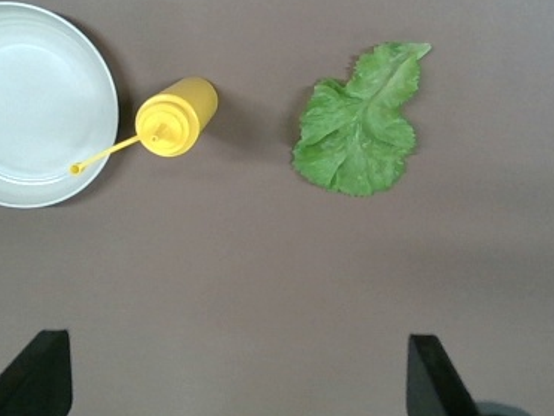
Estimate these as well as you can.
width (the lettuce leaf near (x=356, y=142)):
98 millimeters
